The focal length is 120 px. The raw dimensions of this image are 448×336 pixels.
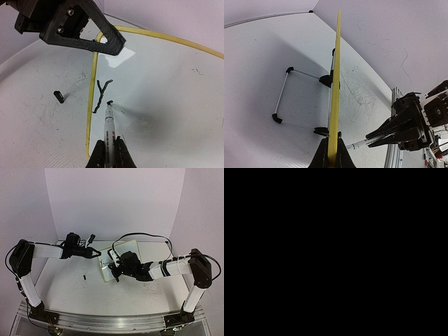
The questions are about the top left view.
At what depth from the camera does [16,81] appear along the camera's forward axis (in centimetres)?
32.7

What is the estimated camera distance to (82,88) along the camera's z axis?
12.07 inches

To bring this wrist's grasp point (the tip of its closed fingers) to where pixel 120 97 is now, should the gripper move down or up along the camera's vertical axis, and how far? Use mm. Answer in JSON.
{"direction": "up", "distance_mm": 38}

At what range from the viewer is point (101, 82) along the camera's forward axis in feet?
0.42

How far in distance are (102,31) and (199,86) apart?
110mm

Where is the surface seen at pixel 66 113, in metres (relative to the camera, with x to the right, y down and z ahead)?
(-0.099, 0.067, 0.264)

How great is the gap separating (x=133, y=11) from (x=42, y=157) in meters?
0.69

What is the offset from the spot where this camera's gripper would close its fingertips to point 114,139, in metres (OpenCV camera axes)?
(0.002, -0.010, -0.009)

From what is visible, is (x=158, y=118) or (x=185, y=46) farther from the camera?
(x=158, y=118)

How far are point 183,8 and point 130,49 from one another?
1.473 feet

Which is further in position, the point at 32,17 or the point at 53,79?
the point at 53,79

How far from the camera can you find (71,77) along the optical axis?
1.086ft

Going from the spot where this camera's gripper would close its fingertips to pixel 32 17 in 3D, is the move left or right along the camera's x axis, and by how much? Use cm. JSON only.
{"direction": "left", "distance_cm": 7.3}

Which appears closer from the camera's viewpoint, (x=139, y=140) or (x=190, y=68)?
(x=190, y=68)

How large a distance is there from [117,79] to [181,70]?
6.5 centimetres

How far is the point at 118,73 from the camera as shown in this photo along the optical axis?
0.390ft

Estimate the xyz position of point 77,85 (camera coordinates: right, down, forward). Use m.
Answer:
(-0.085, 0.002, 0.313)

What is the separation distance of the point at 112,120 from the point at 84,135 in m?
0.16

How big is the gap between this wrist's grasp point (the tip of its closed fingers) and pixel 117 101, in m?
0.05

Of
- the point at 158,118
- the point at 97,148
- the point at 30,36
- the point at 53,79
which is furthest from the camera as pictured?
the point at 30,36

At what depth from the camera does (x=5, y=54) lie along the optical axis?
0.39 m

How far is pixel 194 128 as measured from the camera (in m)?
0.11

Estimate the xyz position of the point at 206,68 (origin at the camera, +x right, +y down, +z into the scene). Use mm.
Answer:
(95, -16, 91)

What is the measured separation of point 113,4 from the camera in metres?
0.60

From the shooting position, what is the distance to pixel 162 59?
0.338 feet

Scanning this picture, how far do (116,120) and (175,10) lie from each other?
498 millimetres

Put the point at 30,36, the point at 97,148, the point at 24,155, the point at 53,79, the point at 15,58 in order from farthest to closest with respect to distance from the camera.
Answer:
the point at 30,36 > the point at 15,58 > the point at 53,79 > the point at 24,155 > the point at 97,148
